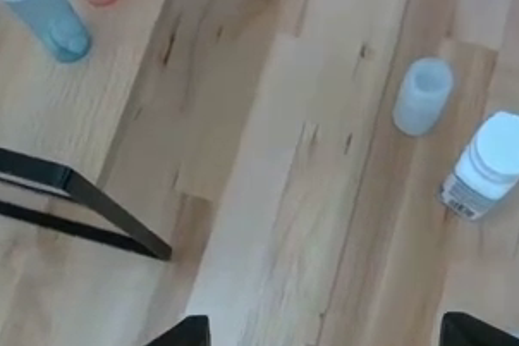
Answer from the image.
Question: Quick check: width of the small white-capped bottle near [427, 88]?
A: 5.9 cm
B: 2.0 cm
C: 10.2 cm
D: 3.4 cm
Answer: D: 3.4 cm

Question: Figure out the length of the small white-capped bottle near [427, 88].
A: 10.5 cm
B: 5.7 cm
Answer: B: 5.7 cm

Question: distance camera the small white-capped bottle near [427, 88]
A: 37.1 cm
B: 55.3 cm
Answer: A: 37.1 cm

